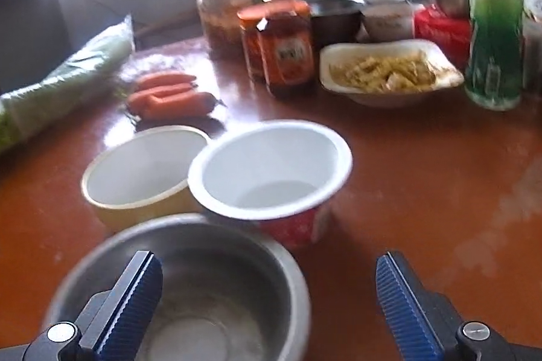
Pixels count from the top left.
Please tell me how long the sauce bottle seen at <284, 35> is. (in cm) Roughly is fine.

approx. 10 cm

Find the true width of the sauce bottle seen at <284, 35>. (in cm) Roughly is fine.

approx. 6 cm

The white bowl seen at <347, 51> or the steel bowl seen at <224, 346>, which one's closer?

the steel bowl

